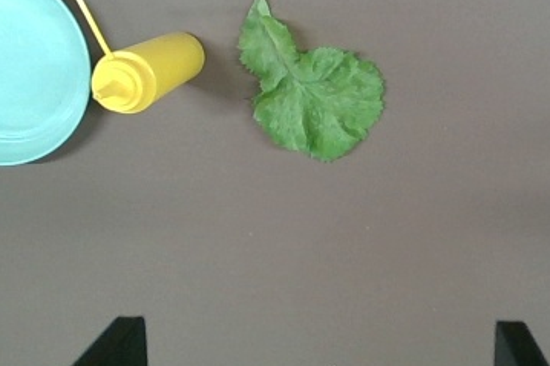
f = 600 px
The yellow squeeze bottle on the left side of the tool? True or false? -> True.
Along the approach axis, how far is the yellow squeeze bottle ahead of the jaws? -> Approx. 11.1 inches.
